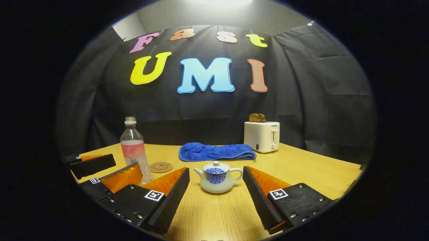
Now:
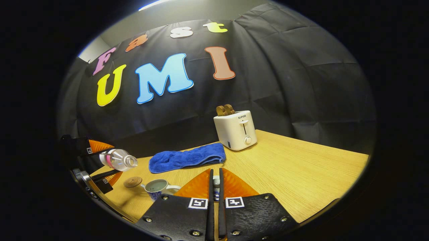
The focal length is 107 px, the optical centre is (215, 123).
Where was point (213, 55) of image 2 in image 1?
[253, 67]
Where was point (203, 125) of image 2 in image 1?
[231, 127]
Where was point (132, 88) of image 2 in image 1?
[173, 76]
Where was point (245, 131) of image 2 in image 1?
[273, 137]
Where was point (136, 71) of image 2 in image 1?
[182, 61]
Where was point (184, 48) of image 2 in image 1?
[229, 53]
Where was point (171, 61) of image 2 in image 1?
[217, 62]
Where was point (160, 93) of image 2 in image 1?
[202, 88]
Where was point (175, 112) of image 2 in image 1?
[212, 110]
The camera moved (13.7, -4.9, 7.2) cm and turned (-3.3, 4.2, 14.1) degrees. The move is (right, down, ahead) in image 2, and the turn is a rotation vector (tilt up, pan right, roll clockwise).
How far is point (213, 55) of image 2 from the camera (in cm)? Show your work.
Same point in image 1: (253, 67)
Lens distortion: too large to triangulate
Estimated depth: about 64.0 cm
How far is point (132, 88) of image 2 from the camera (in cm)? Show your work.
Same point in image 1: (173, 76)
Lens distortion: too large to triangulate
Estimated depth: about 51.7 cm
